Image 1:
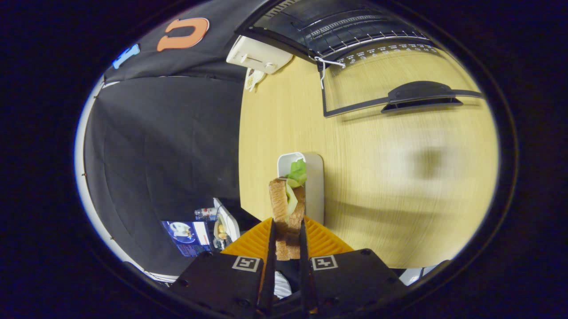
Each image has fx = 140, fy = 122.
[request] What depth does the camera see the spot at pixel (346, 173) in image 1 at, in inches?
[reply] about 7.8 inches
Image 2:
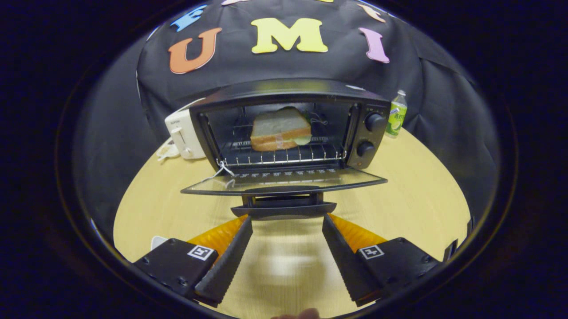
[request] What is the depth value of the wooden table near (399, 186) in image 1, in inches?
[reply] about 5.3 inches
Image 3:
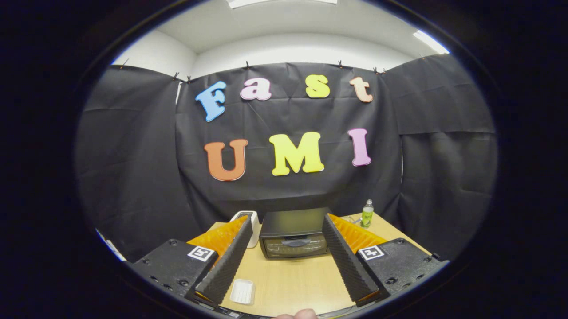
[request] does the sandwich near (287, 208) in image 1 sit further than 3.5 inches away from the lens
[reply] yes
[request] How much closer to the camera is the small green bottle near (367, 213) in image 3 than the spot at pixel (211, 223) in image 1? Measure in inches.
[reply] 12.1 inches
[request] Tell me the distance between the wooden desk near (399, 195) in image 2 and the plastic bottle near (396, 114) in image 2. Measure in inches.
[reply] about 13.0 inches
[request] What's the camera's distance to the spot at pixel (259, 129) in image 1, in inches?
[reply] about 15.8 inches
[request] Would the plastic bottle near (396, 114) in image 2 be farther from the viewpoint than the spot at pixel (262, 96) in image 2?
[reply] yes
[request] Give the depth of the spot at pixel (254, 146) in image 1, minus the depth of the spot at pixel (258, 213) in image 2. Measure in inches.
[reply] 10.8 inches
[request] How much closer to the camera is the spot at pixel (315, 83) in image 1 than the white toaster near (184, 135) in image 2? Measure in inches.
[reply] 2.1 inches
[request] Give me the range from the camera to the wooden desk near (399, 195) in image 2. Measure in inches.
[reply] about 8.7 inches
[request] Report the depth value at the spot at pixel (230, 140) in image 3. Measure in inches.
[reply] about 36.3 inches
